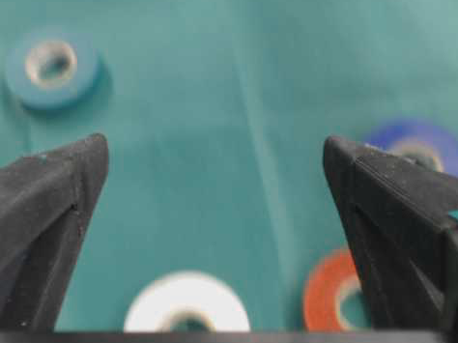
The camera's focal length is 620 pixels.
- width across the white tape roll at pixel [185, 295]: 3.2 cm
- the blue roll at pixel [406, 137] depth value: 42.3 cm
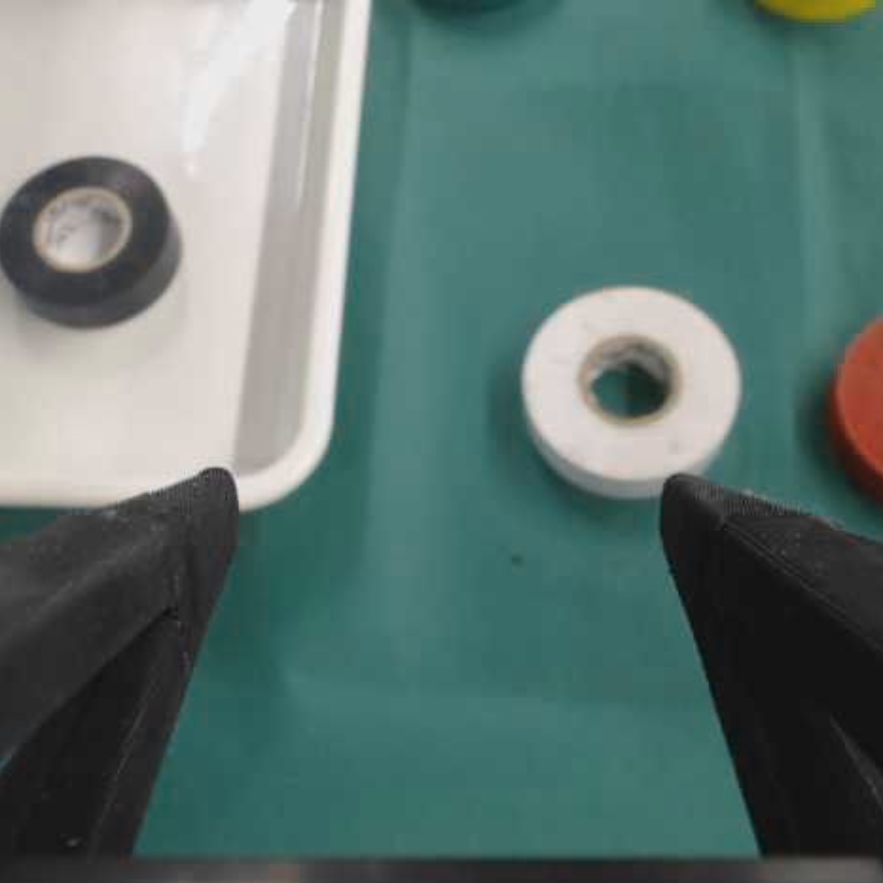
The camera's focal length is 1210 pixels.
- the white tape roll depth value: 42.2 cm
